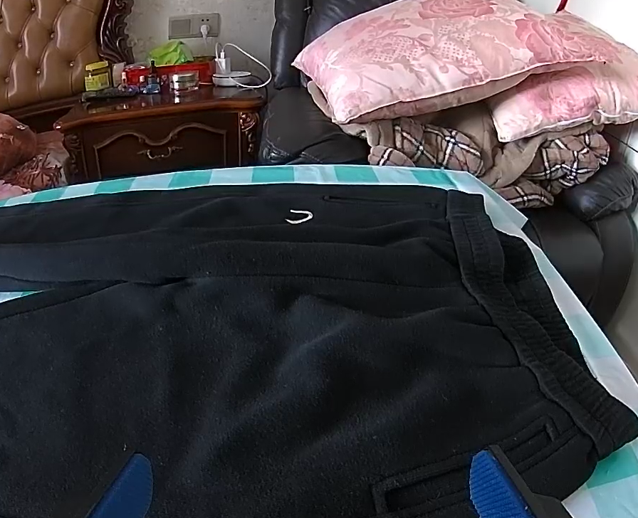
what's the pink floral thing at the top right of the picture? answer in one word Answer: pillow
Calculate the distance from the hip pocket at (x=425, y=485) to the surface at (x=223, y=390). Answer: 146 mm
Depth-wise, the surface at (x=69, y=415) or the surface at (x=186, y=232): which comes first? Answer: the surface at (x=69, y=415)
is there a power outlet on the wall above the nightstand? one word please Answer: yes
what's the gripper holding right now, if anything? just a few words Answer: nothing, the gripper is empty
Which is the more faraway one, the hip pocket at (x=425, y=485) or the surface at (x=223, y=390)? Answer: the surface at (x=223, y=390)
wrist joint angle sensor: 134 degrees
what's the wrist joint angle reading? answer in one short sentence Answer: the wrist joint angle is 134 degrees.
